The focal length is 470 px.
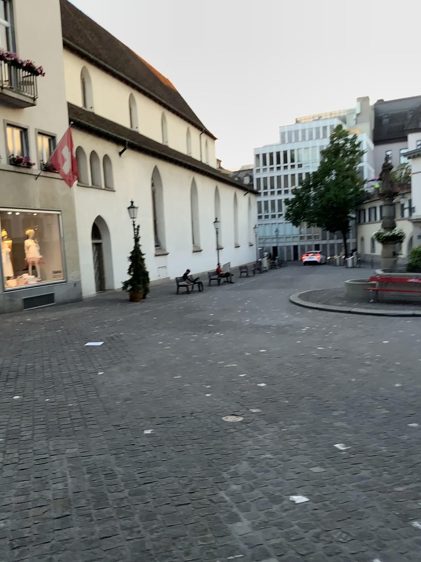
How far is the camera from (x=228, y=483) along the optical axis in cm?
294

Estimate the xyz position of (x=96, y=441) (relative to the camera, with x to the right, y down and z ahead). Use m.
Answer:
(-0.90, 1.33, 3.72)

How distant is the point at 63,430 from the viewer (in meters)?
4.01

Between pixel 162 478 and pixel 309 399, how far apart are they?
7.15 ft

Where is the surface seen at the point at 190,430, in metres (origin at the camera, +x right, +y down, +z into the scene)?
(-0.16, 1.30, 3.91)

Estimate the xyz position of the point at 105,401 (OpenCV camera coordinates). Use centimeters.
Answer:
(-107, 130, 477)

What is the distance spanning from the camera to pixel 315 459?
331cm

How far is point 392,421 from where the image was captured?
4.10 metres

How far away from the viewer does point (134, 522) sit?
2523mm

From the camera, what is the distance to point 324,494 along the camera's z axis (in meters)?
2.79

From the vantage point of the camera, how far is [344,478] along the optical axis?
2990 mm

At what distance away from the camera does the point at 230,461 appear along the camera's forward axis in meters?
3.28

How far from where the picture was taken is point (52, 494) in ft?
9.38

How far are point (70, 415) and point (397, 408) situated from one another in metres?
3.11
